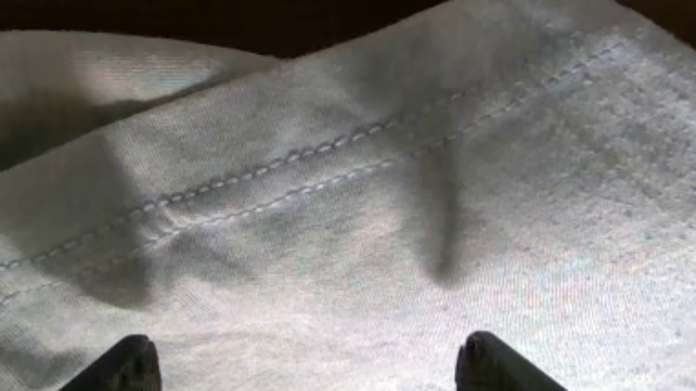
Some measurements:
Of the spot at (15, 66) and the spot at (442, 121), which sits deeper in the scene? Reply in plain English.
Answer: The spot at (442, 121), it's more distant.
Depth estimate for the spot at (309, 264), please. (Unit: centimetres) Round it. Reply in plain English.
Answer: Depth: 12 cm.
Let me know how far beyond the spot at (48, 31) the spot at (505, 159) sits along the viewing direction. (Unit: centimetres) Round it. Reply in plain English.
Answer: Close to 3 cm.
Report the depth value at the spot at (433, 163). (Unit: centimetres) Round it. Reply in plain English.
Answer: 12 cm.
